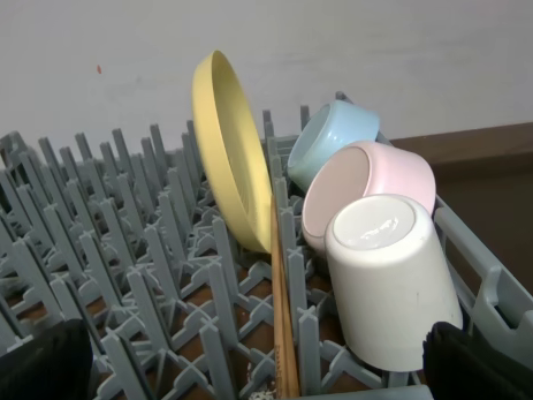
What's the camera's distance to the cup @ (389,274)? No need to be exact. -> 0.18 m
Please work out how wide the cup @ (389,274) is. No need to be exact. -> 0.06 m
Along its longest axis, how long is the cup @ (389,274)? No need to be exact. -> 0.10 m
